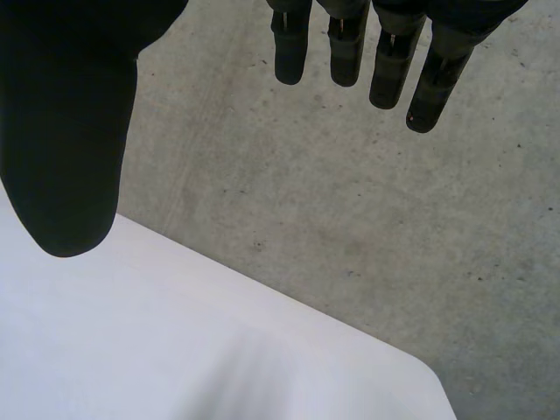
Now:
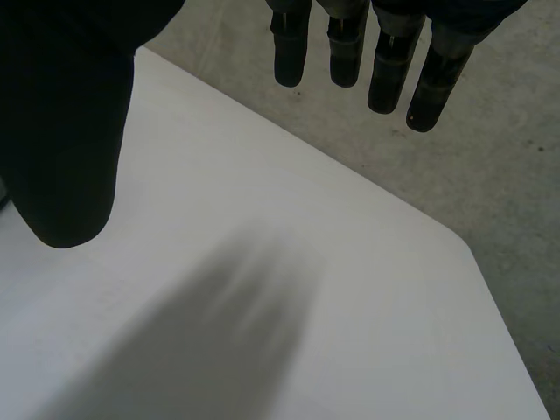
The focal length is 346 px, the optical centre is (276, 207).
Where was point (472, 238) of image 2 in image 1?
[440, 364]
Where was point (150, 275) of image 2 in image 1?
out of view
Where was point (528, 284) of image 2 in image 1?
[503, 406]
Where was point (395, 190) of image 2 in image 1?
[360, 325]
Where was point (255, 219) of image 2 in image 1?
out of view
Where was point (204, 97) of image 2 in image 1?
[170, 261]
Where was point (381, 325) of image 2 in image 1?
out of view
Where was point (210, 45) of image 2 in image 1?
[173, 206]
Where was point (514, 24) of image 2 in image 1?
[433, 182]
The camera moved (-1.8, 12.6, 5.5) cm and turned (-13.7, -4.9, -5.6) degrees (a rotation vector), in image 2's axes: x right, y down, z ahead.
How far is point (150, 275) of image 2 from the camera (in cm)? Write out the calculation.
Match in image 1: out of view, so can't triangulate
Depth ≈ 24.4 cm
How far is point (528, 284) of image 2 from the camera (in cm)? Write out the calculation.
Match in image 1: (503, 406)
Lens distortion: small
With the camera's turn undone = (503, 406) rotated by (13.7, 4.9, 5.6) degrees = (504, 336)
Disparity in y = 336 − 284 = 52 px
Pixels from centre = 336 − 207 = 129 px
Depth = (focal length × move down − pixels from centre × move ahead) / disparity = (346 × 12.6 − 129 × 5.5) / 52 = (4359.6 − 709.5) / 52 = 3650.1 / 52 = 70.2 cm
